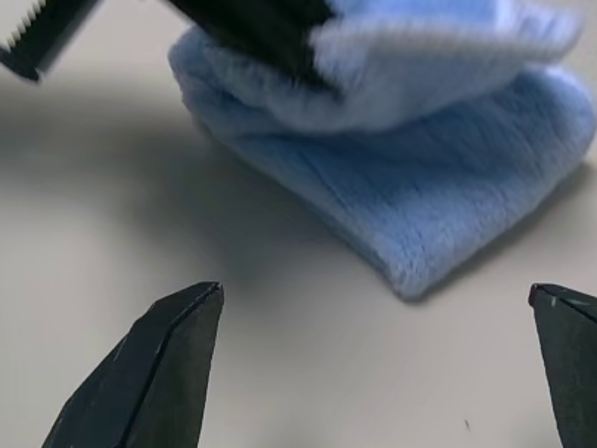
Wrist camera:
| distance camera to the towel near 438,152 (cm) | 22.0 |
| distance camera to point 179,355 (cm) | 9.4 |
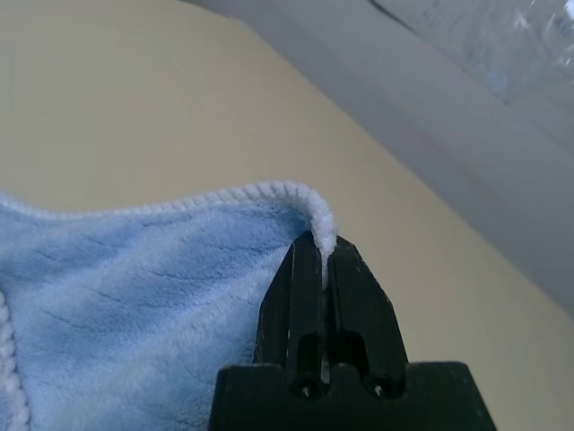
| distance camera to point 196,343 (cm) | 12.1 |
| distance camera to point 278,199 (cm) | 12.7 |
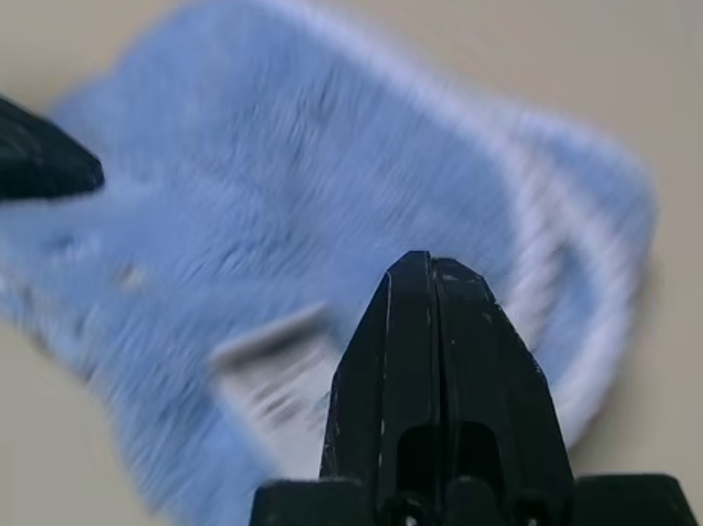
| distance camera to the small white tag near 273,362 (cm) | 14.1 |
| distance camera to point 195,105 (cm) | 16.2 |
